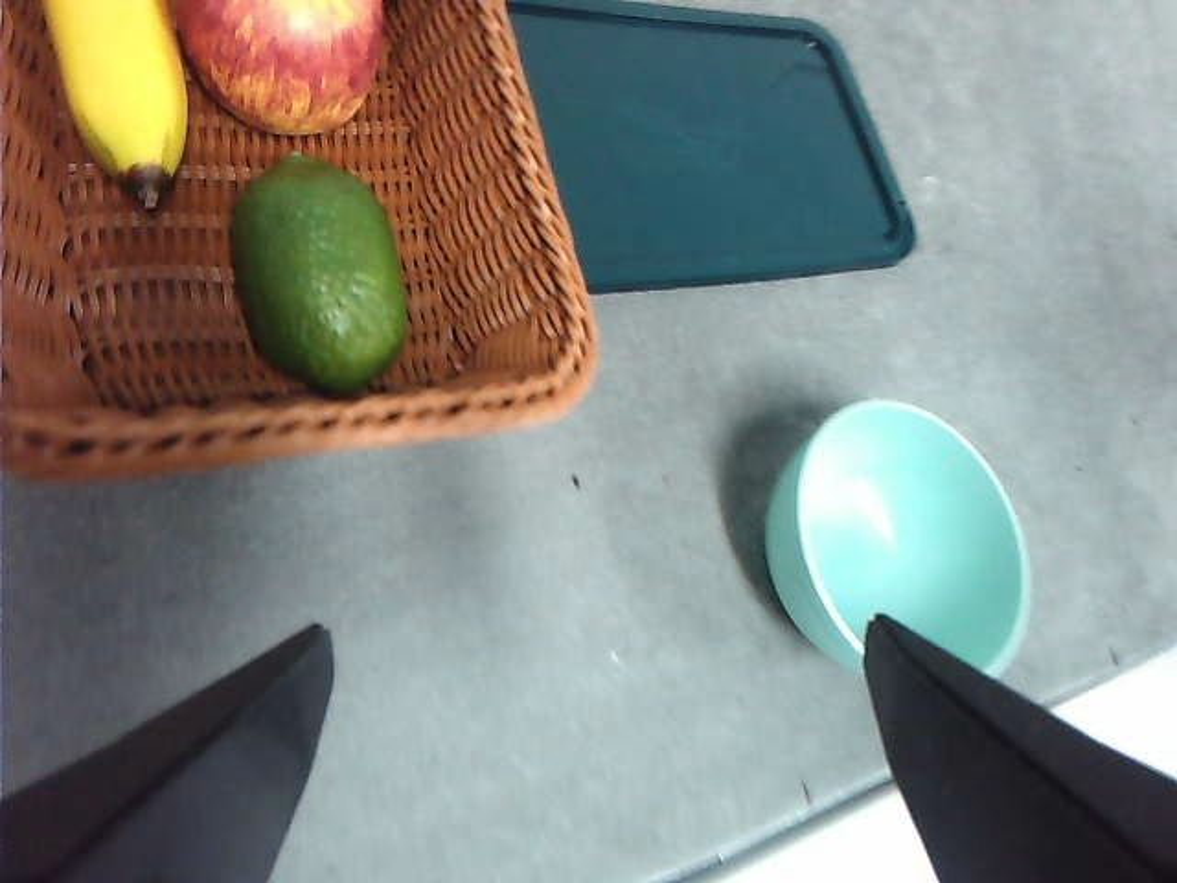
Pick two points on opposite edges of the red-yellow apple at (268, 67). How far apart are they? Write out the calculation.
Real size ~ 6.3 cm
Edge pixels: (194, 67), (376, 67)
Size in pixels = 376 - 194 = 182 px
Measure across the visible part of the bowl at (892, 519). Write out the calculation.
Real size ~ 11.6 cm
Edge pixels: (767, 530), (1022, 541)
Size in pixels = sqrt((1022 - 767)**2 + (541 - 530)**2) = 255 px
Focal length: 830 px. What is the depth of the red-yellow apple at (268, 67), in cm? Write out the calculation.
Depth = focal length * real size / size in pixels = 830 * 6.3 / 182 = 28.7 cm
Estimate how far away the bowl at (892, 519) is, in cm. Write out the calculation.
Depth = focal length * real size / size in pixels = 830 * 11.6 / 255 = 37.8 cm
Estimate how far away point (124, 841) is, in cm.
7.8
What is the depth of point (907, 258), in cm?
49.1
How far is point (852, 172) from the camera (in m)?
0.492
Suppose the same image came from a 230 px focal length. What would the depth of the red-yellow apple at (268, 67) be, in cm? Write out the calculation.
Depth = focal length * real size / size in pixels = 230 * 6.3 / 182 = 8.0 cm
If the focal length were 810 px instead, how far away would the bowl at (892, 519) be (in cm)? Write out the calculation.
Depth = focal length * real size / size in pixels = 810 * 11.6 / 255 = 36.8 cm
